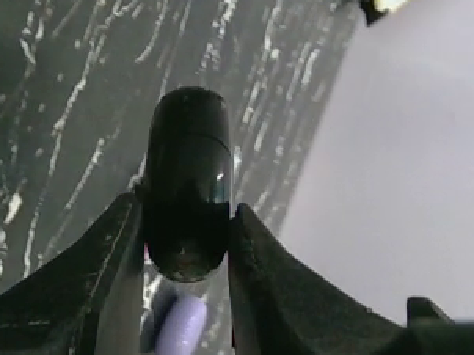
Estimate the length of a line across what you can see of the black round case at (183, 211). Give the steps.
Real size ~ 4.6 cm
Edge pixels: (179, 282), (192, 87)
Size in pixels = sqrt((192 - 179)**2 + (282 - 87)**2) = 195 px
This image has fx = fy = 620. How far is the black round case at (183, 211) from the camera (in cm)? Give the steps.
Depth = focal length * real size / size in pixels = 620 * 4.6 / 195 = 14.6 cm
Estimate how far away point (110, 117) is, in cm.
22.0
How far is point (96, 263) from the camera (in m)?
0.10
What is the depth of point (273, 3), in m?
0.38
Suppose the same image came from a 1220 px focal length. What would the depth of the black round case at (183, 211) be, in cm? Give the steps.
Depth = focal length * real size / size in pixels = 1220 * 4.6 / 195 = 28.8 cm
